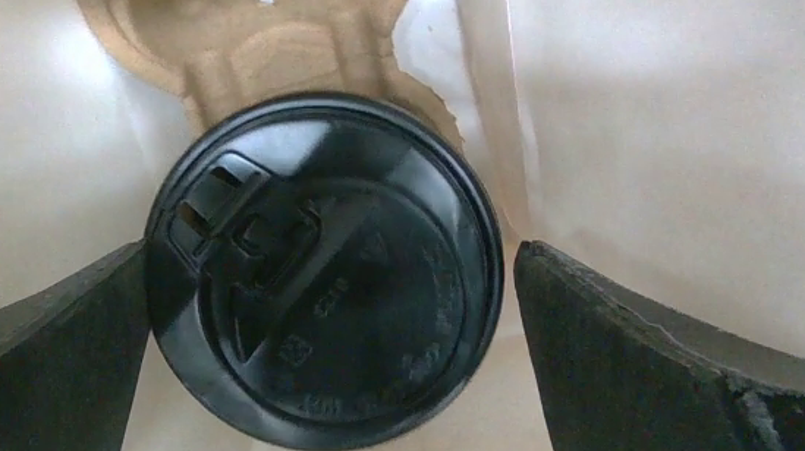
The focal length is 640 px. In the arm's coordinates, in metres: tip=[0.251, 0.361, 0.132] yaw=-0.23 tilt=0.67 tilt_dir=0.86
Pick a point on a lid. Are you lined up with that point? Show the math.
Lid: pixel (324, 261)
Going straight down, the gripper lands at: (334, 254)
Error right in the image ≈ -0.005 m
Error up in the image ≈ 0.002 m
Image right, in the arm's axes = (cos(yaw), sin(yaw)) = (cos(-0.23), sin(-0.23)) = (0.974, -0.228)
Image up, in the arm's axes = (-sin(yaw), cos(yaw)) = (0.228, 0.974)
Move = error right × image right + error up × image up = -0.005 × (0.974, -0.228) + 0.002 × (0.228, 0.974) = (-0.004, 0.003) m
New position = tip + move = (0.251, 0.361) + (-0.004, 0.003) = (0.247, 0.364) m
Length of the move = √((-0.004)² + 0.003²) = 0.005 m
Lined up (within 0.02 m)? 0.005 < 0.02, so yes
